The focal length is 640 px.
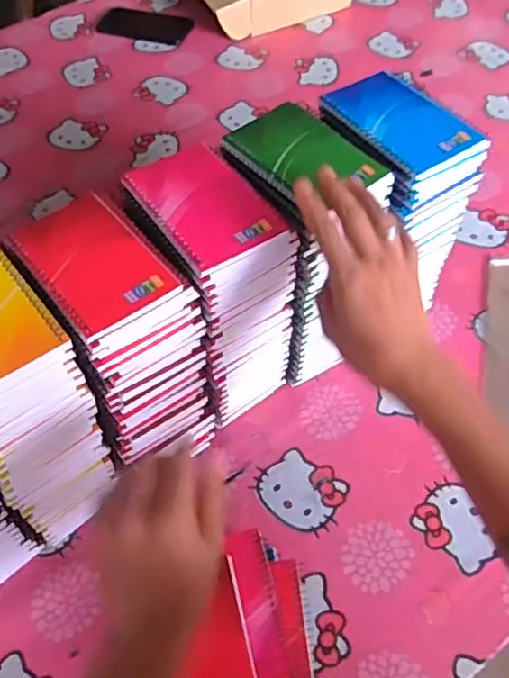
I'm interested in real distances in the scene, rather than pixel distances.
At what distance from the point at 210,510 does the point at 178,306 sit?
0.15 meters

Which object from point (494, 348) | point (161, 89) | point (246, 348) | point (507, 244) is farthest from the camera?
point (161, 89)

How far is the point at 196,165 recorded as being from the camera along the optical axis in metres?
0.54

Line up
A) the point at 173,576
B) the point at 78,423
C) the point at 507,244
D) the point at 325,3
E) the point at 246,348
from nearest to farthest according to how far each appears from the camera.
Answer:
1. the point at 173,576
2. the point at 78,423
3. the point at 246,348
4. the point at 507,244
5. the point at 325,3

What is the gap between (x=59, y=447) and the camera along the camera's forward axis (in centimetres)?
50.7

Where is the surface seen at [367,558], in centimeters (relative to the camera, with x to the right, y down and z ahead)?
(10.6, 20.7, 60.2)

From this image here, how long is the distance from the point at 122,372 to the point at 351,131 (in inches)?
11.57

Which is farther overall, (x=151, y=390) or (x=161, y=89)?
(x=161, y=89)

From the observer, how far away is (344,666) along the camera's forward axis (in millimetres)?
550

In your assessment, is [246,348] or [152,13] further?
[152,13]

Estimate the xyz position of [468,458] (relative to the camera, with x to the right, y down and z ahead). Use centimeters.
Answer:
(13.9, 7.8, 41.8)

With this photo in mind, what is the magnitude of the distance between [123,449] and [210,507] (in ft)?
0.60

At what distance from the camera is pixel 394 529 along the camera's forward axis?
618 mm

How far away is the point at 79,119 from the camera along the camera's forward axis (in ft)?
3.31

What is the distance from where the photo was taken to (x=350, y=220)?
463 millimetres

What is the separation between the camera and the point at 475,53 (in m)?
1.10

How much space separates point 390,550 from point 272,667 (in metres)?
0.16

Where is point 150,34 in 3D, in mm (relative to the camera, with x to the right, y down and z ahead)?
(-188, -550, 1147)

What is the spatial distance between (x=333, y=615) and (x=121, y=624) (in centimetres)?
26.7

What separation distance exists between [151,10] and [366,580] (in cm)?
108.6

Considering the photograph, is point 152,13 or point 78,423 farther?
point 152,13

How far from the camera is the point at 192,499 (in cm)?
40.4

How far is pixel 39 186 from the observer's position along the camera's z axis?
917 millimetres
